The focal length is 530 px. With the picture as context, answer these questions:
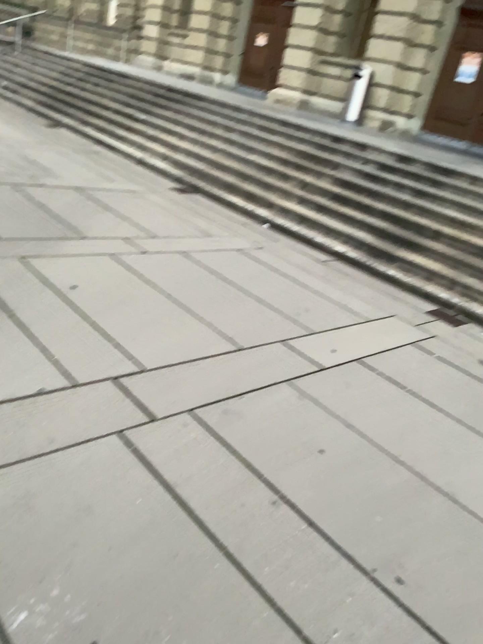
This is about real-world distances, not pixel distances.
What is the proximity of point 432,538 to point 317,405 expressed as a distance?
3.21 ft

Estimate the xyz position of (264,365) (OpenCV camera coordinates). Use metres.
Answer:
(0.15, 0.31, 3.34)

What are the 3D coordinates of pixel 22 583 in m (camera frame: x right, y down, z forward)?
(-0.67, 0.82, 1.63)

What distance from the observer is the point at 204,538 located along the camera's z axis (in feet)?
6.39

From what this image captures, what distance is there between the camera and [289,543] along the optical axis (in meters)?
2.03

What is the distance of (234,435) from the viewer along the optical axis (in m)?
2.58

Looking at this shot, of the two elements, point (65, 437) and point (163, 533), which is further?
point (65, 437)

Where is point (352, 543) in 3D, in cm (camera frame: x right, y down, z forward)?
(44, 90, 210)

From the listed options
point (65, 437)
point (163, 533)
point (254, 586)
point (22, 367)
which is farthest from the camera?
point (22, 367)

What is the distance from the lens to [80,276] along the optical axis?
3982 mm

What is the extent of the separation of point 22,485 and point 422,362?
9.64 feet

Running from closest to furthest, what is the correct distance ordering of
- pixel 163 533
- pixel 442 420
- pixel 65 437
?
1. pixel 163 533
2. pixel 65 437
3. pixel 442 420

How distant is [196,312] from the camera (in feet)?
12.7

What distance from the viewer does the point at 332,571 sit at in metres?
1.95

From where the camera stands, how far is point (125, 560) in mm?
1782

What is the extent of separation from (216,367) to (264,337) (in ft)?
2.18

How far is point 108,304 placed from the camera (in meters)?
3.64

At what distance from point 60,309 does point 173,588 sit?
2135 millimetres

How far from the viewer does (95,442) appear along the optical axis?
229 cm

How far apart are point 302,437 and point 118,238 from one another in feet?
9.77

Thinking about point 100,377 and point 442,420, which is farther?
point 442,420

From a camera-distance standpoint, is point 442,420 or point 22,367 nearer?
point 22,367

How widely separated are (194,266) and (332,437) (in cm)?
243
